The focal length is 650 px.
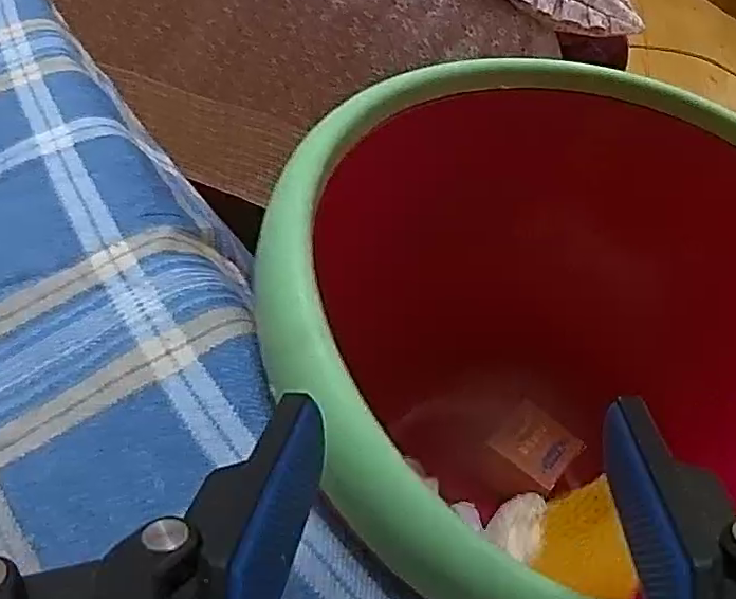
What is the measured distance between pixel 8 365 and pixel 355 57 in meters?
0.50

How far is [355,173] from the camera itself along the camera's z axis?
22.1 cm

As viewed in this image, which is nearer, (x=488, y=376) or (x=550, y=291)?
(x=550, y=291)

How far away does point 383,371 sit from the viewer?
1.153 feet

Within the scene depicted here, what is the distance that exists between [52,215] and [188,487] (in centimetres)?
10.3

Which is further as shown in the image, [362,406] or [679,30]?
[679,30]

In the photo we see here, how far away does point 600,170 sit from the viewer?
0.29 m

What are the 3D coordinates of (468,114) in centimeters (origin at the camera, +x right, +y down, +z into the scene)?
(4.1, -7.6, 25.9)

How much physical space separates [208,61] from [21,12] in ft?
1.27

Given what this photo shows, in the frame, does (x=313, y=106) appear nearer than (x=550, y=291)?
No

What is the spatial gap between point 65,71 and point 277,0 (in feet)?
1.25

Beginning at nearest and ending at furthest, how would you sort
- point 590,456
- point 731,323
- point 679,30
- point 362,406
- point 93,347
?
1. point 362,406
2. point 93,347
3. point 731,323
4. point 590,456
5. point 679,30

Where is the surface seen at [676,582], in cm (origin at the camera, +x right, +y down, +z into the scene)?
(3.8, 3.8, 7.2)

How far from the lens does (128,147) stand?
0.23 metres

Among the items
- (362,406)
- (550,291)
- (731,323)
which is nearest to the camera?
(362,406)

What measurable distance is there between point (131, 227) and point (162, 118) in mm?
544

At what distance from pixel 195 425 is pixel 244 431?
1.3 centimetres

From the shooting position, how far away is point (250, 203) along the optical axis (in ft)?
2.43

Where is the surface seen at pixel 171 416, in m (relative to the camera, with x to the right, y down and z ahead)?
(-0.053, 0.031, 0.167)

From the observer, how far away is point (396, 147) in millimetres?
239

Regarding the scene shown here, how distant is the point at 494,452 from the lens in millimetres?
375

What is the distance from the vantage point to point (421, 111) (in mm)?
241

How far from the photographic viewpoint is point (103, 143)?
0.729ft
